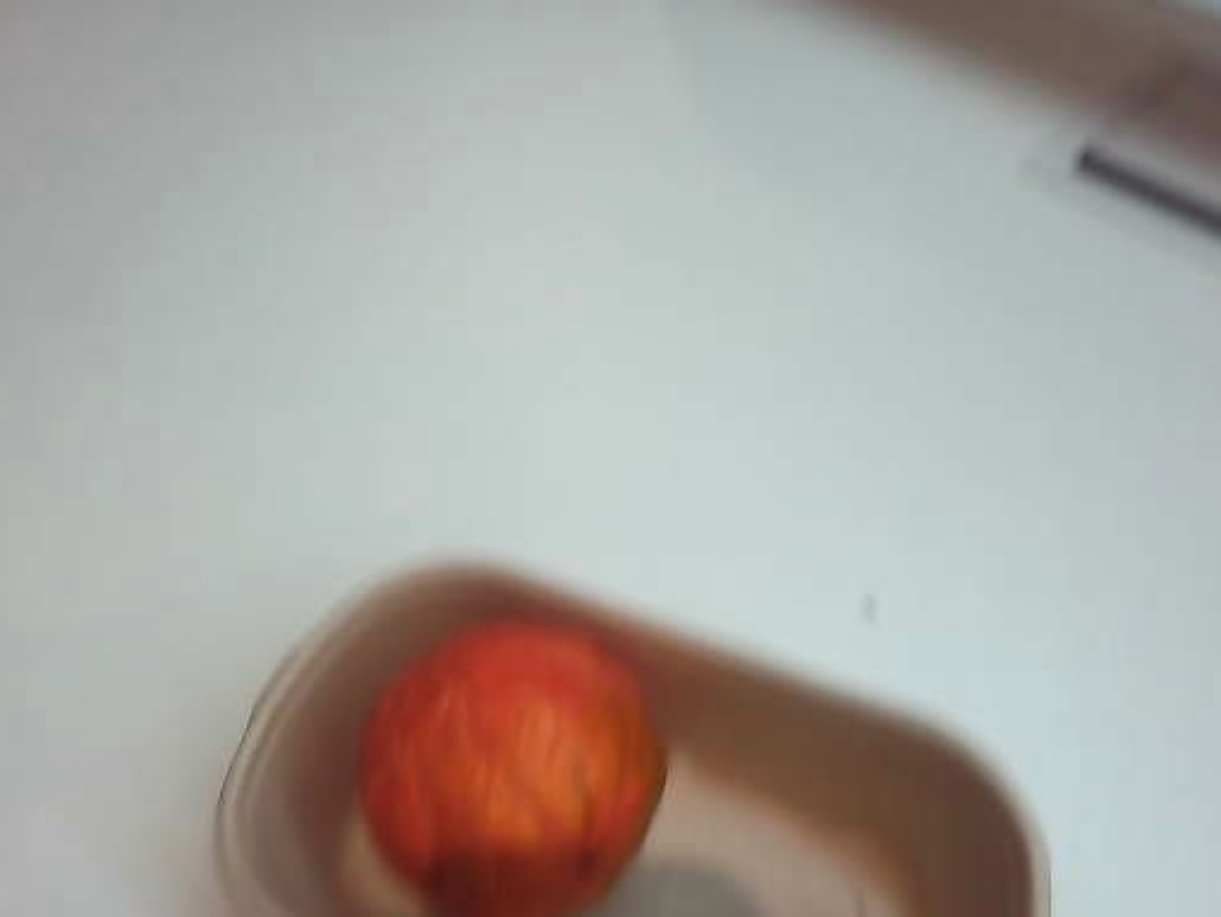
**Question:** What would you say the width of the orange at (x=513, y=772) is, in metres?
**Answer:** 0.071 metres

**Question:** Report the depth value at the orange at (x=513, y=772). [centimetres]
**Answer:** 23.9 centimetres

